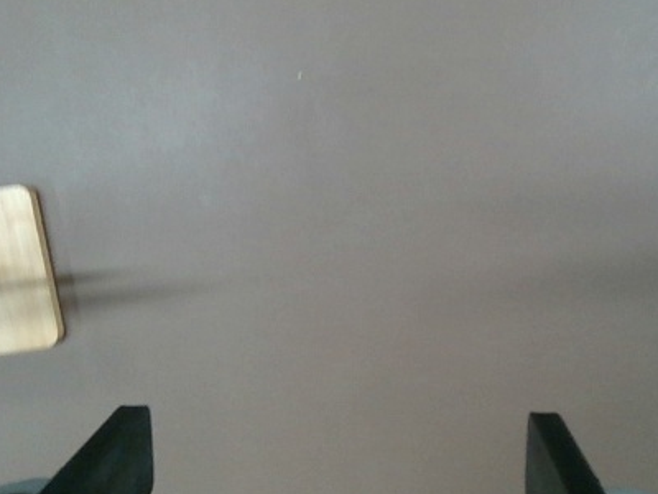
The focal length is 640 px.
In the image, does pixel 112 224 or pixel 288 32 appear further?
pixel 112 224

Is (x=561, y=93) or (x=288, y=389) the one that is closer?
(x=561, y=93)

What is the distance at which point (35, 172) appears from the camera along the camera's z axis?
0.64 meters

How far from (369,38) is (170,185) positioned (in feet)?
0.78

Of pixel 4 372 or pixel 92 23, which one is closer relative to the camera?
pixel 92 23

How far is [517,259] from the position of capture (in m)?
0.61

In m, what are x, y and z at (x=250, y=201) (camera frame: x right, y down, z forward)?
(-0.075, -0.045, 0.628)

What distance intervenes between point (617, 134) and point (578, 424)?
29.2 cm

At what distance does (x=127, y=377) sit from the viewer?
0.67 m

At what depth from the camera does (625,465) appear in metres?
0.64

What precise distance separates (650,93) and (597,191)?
107mm

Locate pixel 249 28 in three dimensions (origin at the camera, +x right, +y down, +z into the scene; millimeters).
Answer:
(-76, -208, 603)

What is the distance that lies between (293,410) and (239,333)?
0.313ft

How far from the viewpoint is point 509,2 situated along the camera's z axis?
0.58 meters

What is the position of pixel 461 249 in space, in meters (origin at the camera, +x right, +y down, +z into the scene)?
(0.130, 0.002, 0.618)

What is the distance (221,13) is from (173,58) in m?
0.06

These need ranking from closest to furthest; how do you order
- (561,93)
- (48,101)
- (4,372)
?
(561,93) → (48,101) → (4,372)

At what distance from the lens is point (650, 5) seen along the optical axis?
56.8cm

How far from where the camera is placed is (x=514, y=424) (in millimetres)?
641

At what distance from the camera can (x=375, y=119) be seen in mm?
606

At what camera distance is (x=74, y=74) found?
623 millimetres

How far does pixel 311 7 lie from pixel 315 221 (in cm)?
20.4

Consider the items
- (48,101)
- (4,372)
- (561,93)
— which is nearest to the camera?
(561,93)
